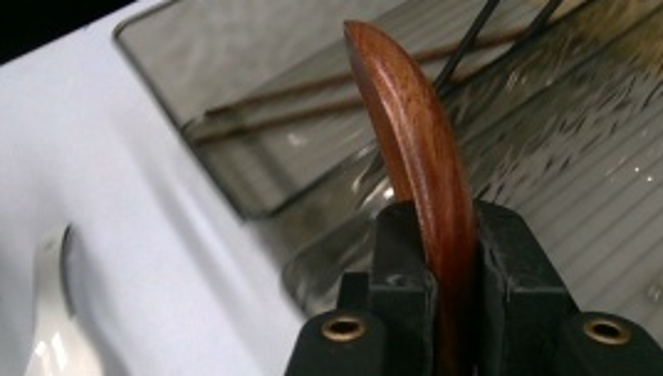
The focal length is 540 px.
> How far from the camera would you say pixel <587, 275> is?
9.2 inches
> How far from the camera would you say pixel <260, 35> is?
13.2 inches
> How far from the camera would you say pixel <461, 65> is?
13.0 inches
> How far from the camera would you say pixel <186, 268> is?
11.3 inches
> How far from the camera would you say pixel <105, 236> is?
12.2 inches
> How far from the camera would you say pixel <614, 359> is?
2.3 inches
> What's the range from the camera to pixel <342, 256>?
7.8 inches
